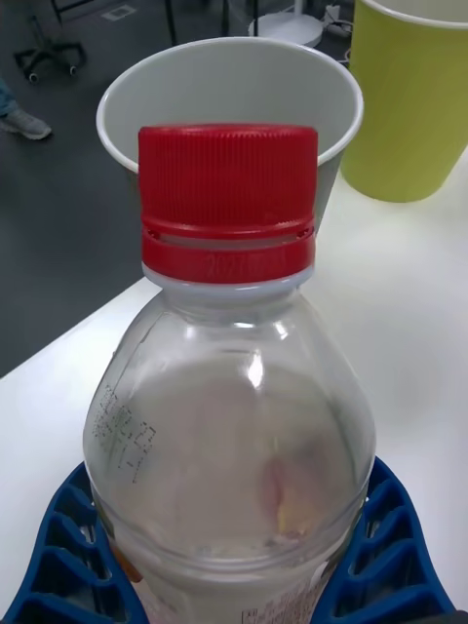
How far does the camera sit from the spot at (433, 493)?
0.35 meters

How far does the camera sit from the spot at (189, 95)?
0.38 meters

How far does the camera sit from the spot at (93, 90)?
2.20 meters

